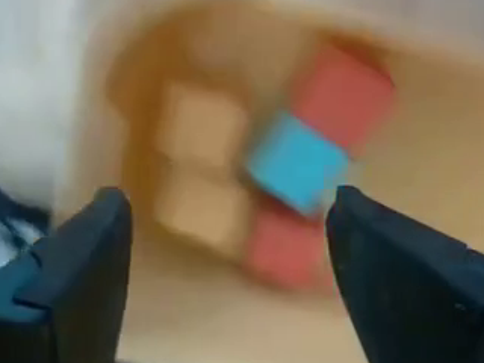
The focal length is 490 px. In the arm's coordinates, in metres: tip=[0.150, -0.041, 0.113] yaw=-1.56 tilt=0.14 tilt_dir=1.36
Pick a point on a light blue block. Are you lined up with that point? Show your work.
Light blue block: at (297, 162)
Spot straight below the gripper: (243, 85)
Offset right in the image ≈ 0.024 m
Offset up in the image ≈ -0.023 m
Image right, in the arm's axes = (cos(yaw), sin(yaw)) = (cos(-1.56), sin(-1.56)) = (0.011, -1.000)
Image up, in the arm's axes = (-sin(yaw), cos(yaw)) = (1.000, 0.011)
Move = offset right × image right + offset up × image up = 0.024 × (0.011, -1.000) + (-0.023) × (1.000, 0.011) = (-0.023, -0.024) m
Target = tip + move = (0.150, -0.041) + (-0.023, -0.024) = (0.127, -0.065) m
Distance to move = √((-0.023)² + (-0.024)²) = 0.033 m
Lined up (within 0.02 m)? 0.033 ≥ 0.02, so no
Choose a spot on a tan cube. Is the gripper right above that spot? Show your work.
Tan cube: at (203, 115)
Spot straight below the gripper: (243, 85)
Offset right in the image ≈ -0.017 m
Offset up in the image ≈ -0.014 m
Image right, in the arm's axes = (cos(yaw), sin(yaw)) = (cos(-1.56), sin(-1.56)) = (0.011, -1.000)
Image up, in the arm's axes = (-sin(yaw), cos(yaw)) = (1.000, 0.011)
Move = offset right × image right + offset up × image up = -0.017 × (0.011, -1.000) + (-0.014) × (1.000, 0.011) = (-0.014, 0.017) m
Target = tip + move = (0.150, -0.041) + (-0.014, 0.017) = (0.136, -0.024) m
Distance to move = √((-0.014)² + 0.017²) = 0.022 m
Lined up (within 0.02 m)? 0.022 ≥ 0.02, so no
